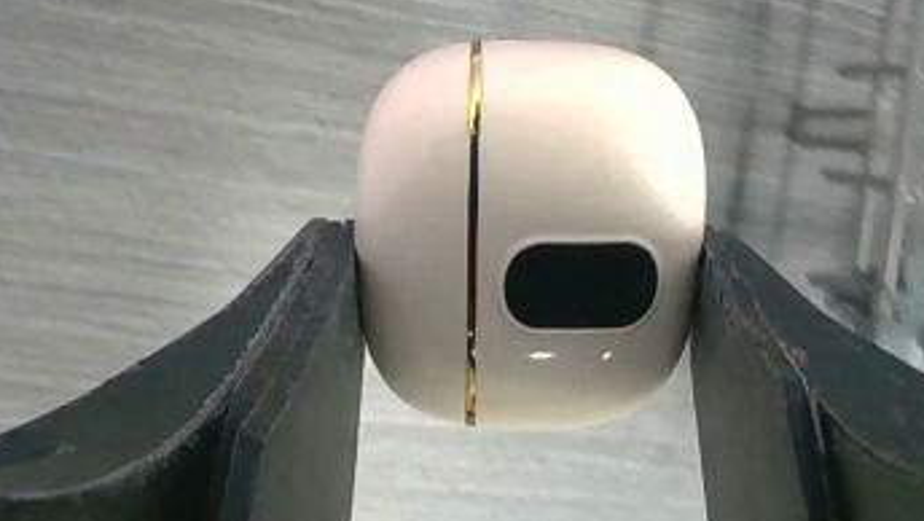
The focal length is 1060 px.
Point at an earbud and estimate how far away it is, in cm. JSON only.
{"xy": [530, 218], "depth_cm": 12.4}
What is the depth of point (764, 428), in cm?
9.4
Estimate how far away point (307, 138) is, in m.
0.294
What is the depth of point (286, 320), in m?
0.104
